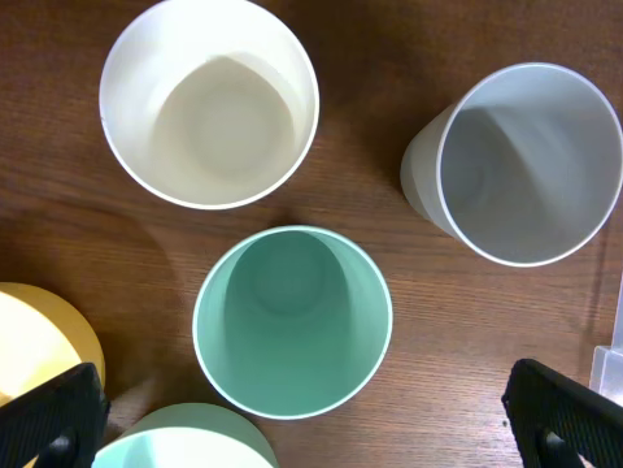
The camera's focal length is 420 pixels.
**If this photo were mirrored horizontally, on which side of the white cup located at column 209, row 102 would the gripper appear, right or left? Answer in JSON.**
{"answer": "left"}

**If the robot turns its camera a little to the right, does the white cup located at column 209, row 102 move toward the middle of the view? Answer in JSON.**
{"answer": "no"}

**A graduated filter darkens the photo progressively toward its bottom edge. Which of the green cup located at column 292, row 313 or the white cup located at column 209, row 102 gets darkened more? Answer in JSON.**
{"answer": "the green cup"}

